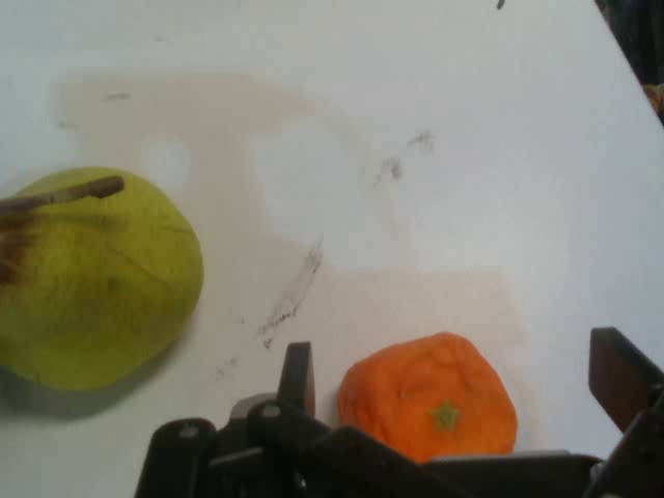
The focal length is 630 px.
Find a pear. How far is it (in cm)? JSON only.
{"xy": [102, 261], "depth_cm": 19.0}
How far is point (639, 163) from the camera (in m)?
0.281
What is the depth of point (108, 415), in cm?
24.2
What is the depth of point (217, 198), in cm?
27.3
